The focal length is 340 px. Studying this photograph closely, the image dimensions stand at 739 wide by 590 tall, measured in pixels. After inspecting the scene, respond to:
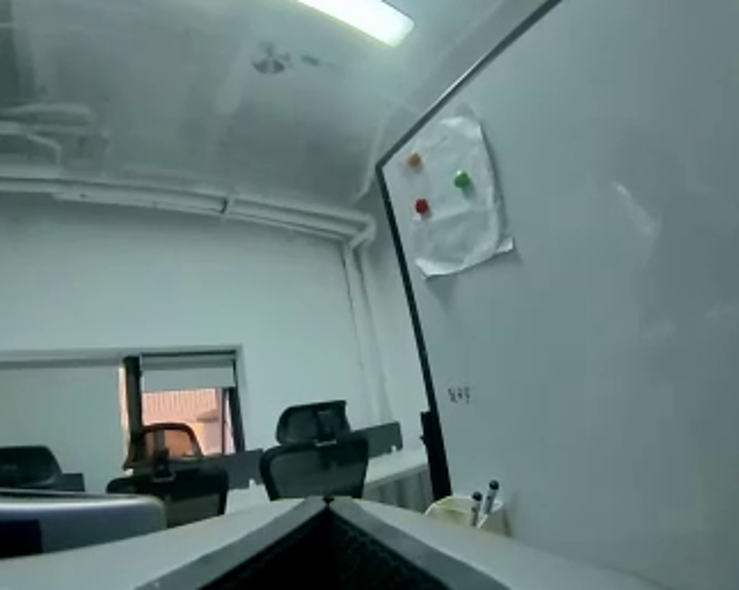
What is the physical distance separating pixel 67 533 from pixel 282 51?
2.005 metres

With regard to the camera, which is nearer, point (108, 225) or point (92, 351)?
point (92, 351)

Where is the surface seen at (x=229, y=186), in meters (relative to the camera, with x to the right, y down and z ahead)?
(-1.065, -0.866, 2.513)

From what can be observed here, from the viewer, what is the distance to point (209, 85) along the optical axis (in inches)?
82.94

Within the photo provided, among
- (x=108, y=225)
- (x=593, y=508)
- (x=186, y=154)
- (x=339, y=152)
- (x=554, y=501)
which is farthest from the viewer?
(x=339, y=152)

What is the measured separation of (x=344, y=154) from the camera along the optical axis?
311.0cm

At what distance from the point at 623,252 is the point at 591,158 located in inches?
5.28

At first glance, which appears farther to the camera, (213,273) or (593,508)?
(213,273)

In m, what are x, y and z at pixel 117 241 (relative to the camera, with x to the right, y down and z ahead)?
(-1.891, -0.454, 2.221)

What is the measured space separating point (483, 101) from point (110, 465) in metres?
2.721

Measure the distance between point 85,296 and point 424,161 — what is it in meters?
2.492

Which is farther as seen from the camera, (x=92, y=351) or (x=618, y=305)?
(x=92, y=351)

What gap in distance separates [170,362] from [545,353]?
98.36 inches

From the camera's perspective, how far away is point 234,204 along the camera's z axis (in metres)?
2.552

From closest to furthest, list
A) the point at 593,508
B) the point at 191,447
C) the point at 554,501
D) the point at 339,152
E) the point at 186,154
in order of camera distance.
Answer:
the point at 593,508 → the point at 554,501 → the point at 191,447 → the point at 186,154 → the point at 339,152

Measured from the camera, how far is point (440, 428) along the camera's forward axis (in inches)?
24.28

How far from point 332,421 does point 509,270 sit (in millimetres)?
1111

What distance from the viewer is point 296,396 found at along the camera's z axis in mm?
2696

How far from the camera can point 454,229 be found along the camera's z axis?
614 millimetres

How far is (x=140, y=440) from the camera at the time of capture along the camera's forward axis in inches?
46.91

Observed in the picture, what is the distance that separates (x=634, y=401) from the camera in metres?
0.368

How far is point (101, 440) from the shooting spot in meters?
1.794

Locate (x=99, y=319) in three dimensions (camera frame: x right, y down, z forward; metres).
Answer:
(-1.893, 0.130, 1.997)
